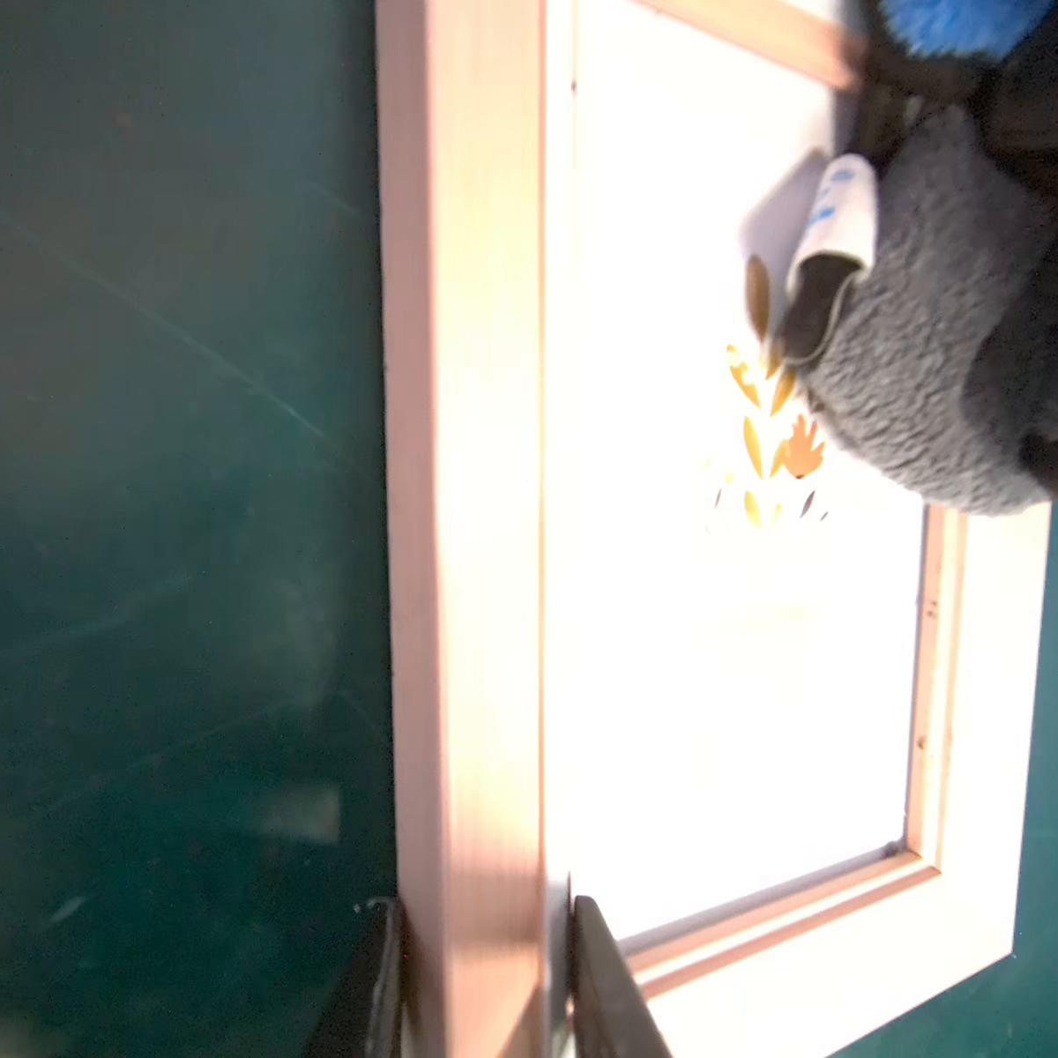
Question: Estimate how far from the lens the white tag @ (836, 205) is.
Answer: 4.1 inches.

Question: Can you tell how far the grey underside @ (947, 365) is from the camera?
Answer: 3.9 inches.

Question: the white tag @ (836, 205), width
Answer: 0.4 inches.

